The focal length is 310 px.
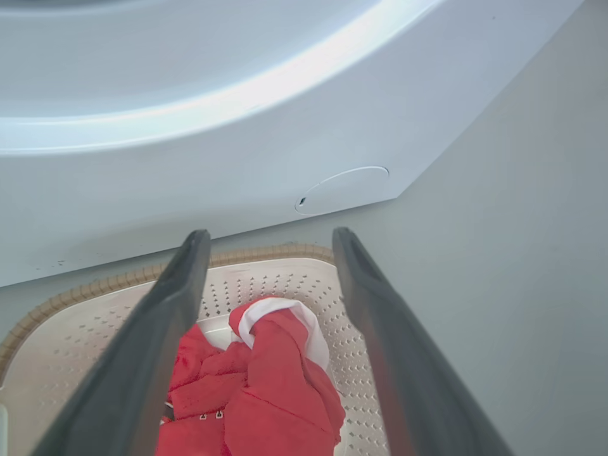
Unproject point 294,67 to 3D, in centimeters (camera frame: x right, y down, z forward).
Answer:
(-0.7, -10.5, 20.1)

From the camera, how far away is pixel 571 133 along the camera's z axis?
59.8 cm

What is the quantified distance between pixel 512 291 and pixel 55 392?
0.526m

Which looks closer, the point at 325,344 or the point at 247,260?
the point at 247,260

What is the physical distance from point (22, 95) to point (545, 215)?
0.640 m

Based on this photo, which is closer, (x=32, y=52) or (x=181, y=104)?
(x=32, y=52)

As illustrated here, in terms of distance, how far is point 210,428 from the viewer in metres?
0.244

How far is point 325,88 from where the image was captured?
208 millimetres

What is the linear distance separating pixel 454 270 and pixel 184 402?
371 mm

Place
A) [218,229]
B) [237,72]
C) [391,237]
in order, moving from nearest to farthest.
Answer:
[237,72] → [218,229] → [391,237]

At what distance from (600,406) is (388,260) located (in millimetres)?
305

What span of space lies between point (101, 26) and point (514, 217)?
1.833ft

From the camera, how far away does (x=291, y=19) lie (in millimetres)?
177

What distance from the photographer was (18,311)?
343mm

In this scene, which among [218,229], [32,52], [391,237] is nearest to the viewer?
[32,52]

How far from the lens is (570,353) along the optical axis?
42.0 cm

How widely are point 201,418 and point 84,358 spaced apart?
0.120 metres

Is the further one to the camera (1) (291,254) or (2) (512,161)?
(2) (512,161)

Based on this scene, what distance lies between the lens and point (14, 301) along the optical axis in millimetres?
346

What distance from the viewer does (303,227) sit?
17.09 inches

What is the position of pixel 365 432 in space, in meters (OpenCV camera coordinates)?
(0.060, 0.203, 0.319)

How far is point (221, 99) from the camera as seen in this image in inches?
8.09

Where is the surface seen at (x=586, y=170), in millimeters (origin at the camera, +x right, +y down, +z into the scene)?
(486, -100, 563)
